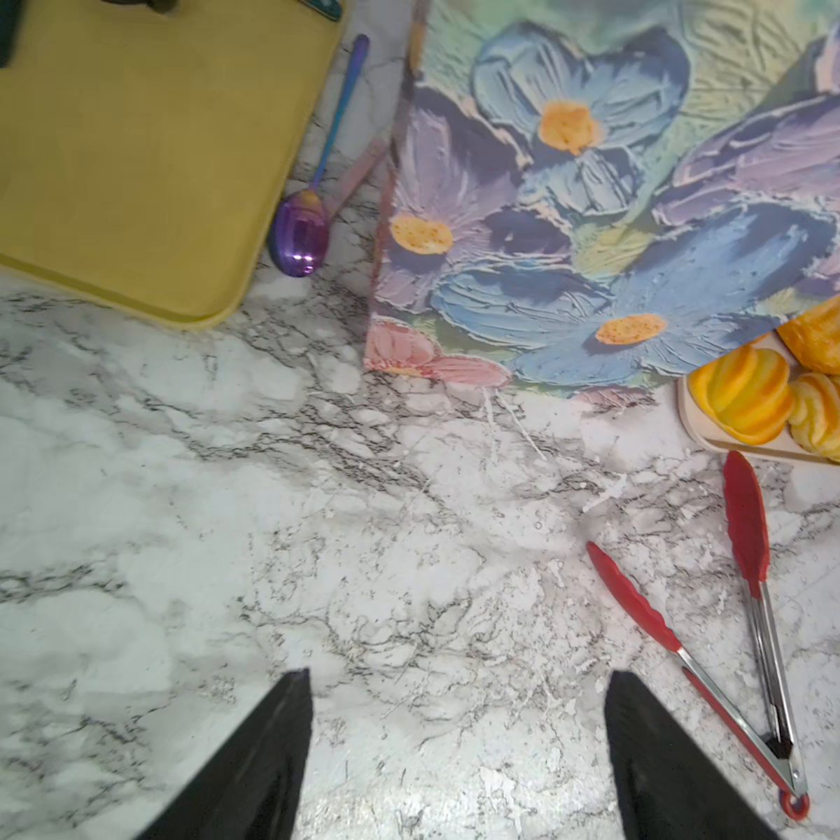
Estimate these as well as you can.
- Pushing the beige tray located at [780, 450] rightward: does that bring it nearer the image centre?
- no
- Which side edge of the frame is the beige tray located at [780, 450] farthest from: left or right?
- left
